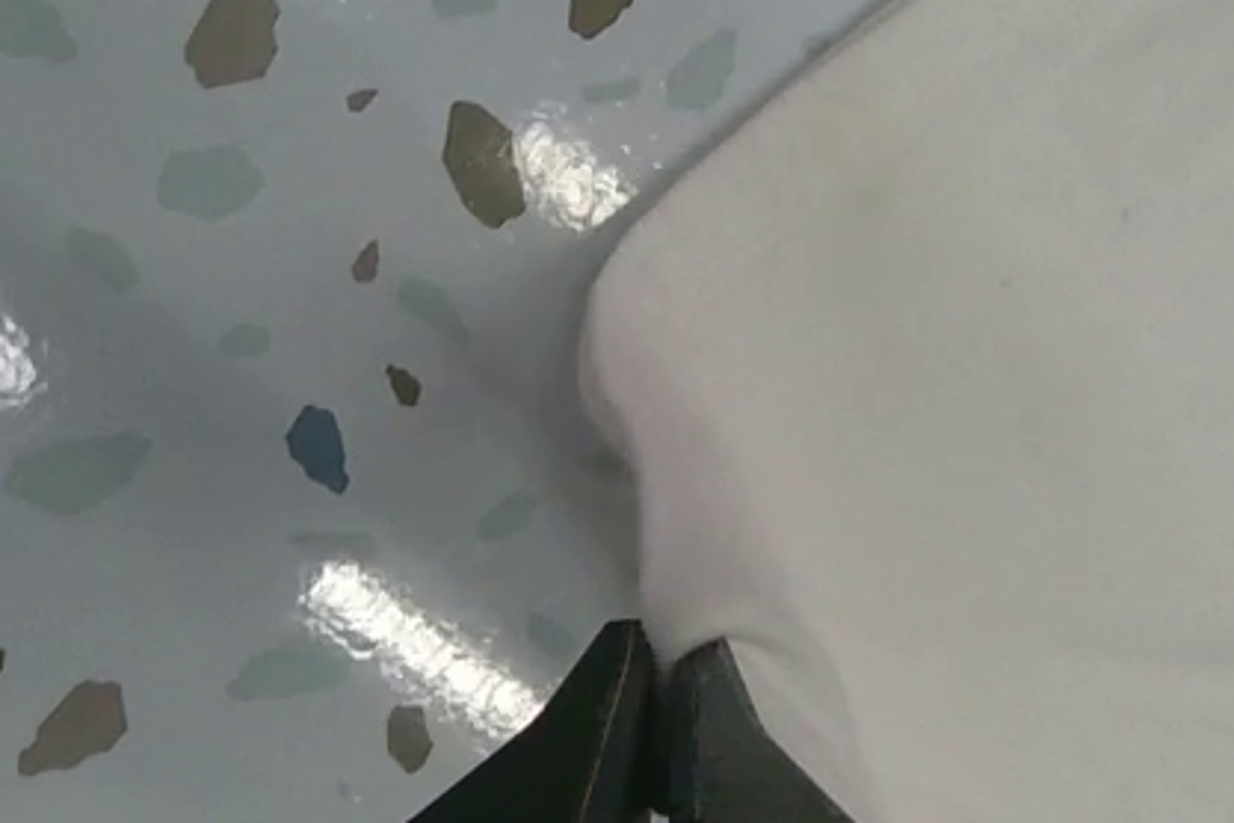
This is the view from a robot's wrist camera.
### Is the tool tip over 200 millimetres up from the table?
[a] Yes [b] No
[b] No

